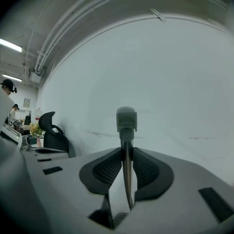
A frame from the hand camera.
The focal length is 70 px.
The thin shaft at column 126, row 157 appears at a camera distance of 10.0 centimeters.
Of the spot at pixel column 115, row 149 and the spot at pixel column 180, row 142, the one sitting further away is the spot at pixel column 180, row 142.
Of the spot at pixel column 154, row 99 and the spot at pixel column 111, row 77, the one sitting further away is the spot at pixel column 111, row 77.
